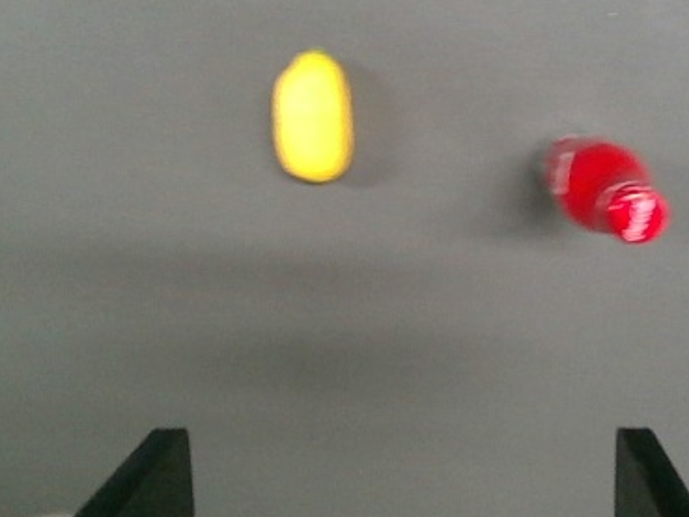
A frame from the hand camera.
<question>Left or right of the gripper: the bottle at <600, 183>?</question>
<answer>Right.</answer>
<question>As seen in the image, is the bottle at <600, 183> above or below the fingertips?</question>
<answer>Above.</answer>
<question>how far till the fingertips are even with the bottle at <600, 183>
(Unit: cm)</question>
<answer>Around 22 cm.</answer>
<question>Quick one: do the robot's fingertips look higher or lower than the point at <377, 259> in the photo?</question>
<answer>Lower.</answer>
